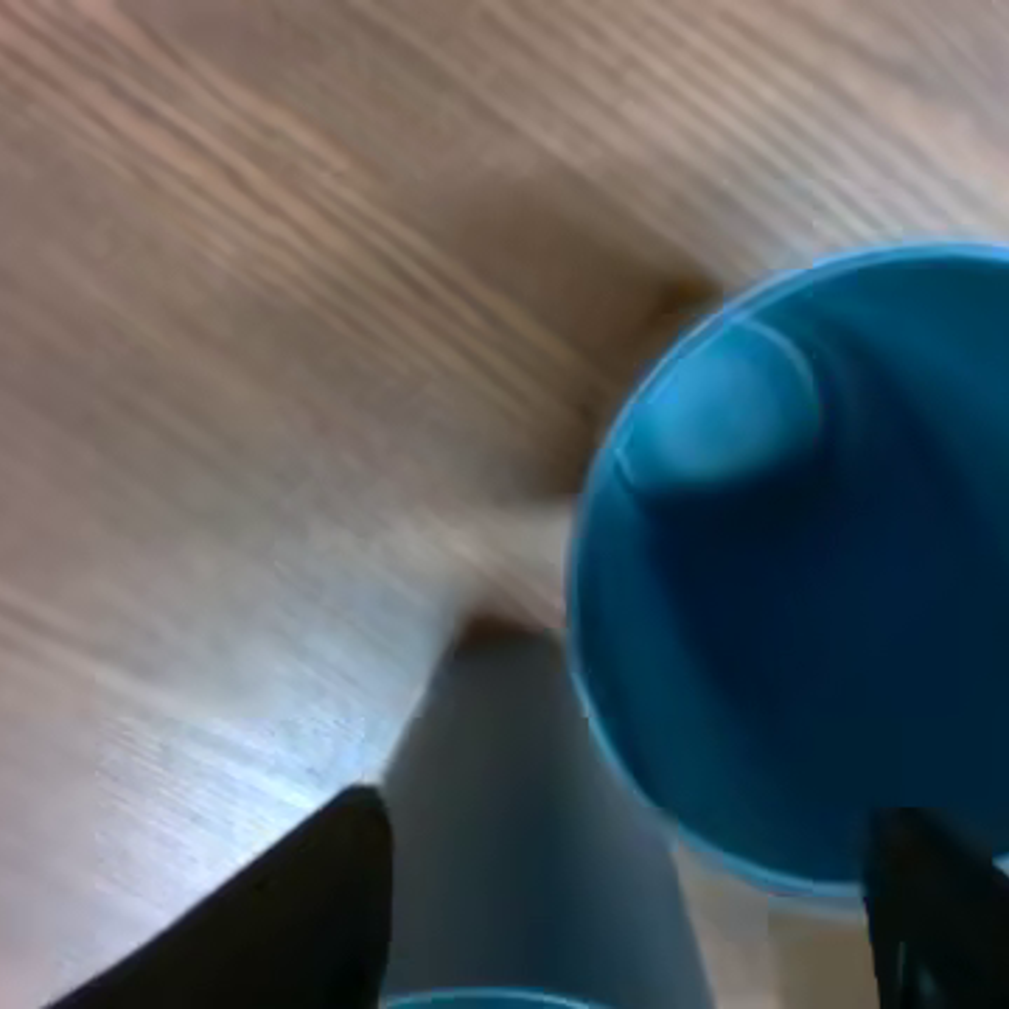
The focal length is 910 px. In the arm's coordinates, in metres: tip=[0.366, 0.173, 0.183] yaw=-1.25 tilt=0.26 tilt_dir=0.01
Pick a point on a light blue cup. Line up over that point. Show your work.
Light blue cup: at (1004, 654)
Going straight down, the gripper lands at: (584, 487)
Offset right in the image ≈ 0.078 m
Offset up in the image ≈ -0.010 m
Image right, in the arm's axes = (cos(yaw), sin(yaw)) = (cos(-1.25), sin(-1.25)) = (0.315, -0.949)
Image up, in the arm's axes = (-sin(yaw), cos(yaw)) = (0.949, 0.315)
Move = offset right × image right + offset up × image up = 0.078 × (0.315, -0.949) + (-0.010) × (0.949, 0.315) = (0.015, -0.077) m
Goal = tip + move = (0.366, 0.173) + (0.015, -0.077) = (0.381, 0.096) m
Length of the move = √(0.015² + (-0.077)²) = 0.078 m
Lined up before moving (within 0.02 m)? 0.078 ≥ 0.02, so no
